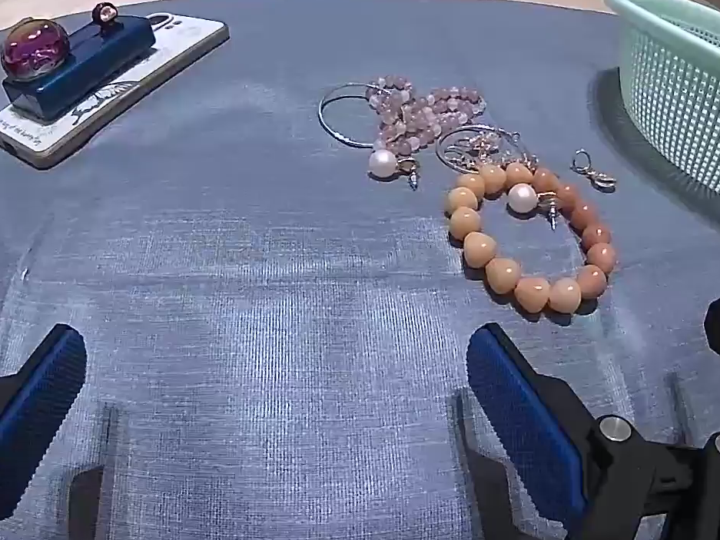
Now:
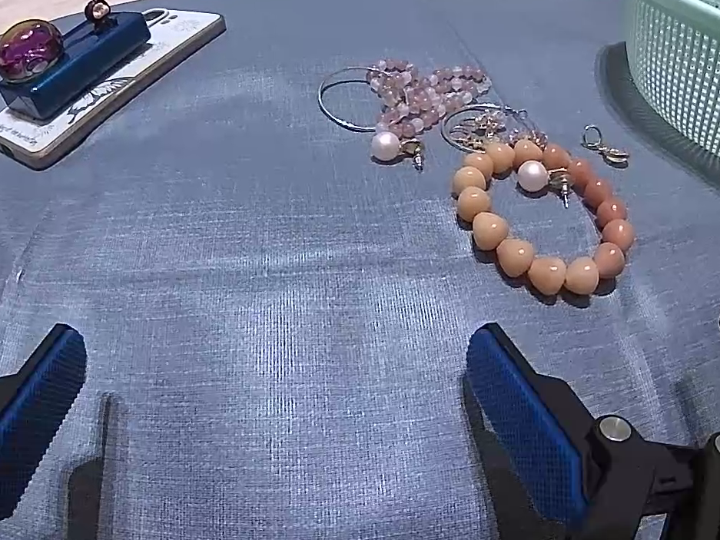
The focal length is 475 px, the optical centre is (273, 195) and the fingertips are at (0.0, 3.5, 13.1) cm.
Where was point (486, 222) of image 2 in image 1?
[476, 241]
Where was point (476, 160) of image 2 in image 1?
[469, 181]
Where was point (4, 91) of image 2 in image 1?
[9, 89]
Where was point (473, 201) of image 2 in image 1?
[465, 221]
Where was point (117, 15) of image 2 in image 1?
[124, 19]
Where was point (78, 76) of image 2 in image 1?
[84, 78]
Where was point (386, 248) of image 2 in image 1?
[380, 262]
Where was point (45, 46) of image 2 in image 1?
[52, 47]
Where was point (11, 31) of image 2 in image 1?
[19, 30]
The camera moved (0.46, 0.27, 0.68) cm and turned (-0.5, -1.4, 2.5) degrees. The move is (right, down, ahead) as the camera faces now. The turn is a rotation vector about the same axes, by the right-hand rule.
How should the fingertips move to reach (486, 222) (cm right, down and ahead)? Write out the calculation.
In image 1: (476, 241)
Lens distortion: too large to triangulate
Depth: about 13.9 cm
Right of the camera: about 6.7 cm
Down from the camera: about 0.9 cm
From the fingertips = (right, down, depth) - fingertips = (6.7, 0.9, 13.9) - (0.0, 3.5, 13.1) = (6.7, -2.6, 0.8) cm
Between the fingers? no
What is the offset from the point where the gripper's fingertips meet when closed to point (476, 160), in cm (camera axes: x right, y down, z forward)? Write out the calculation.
In image 1: (469, 181)
Lens distortion: small
Without the rotation = (469, 181) rotated by (0.5, 1.4, -2.5) degrees = (482, 168)
Disparity in y = 168 - 160 = 8 px, too small to triangulate
Depth: about 16.4 cm
Right of the camera: about 7.5 cm
Down from the camera: about -1.3 cm
From the fingertips = (right, down, depth) - fingertips = (7.5, -1.3, 16.4) - (0.0, 3.5, 13.1) = (7.5, -4.8, 3.3) cm
Between the fingers? no
